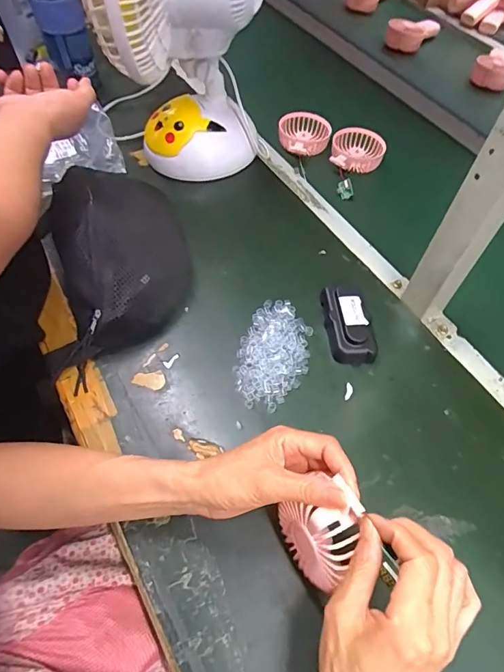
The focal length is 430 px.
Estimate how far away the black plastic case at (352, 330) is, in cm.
50.2
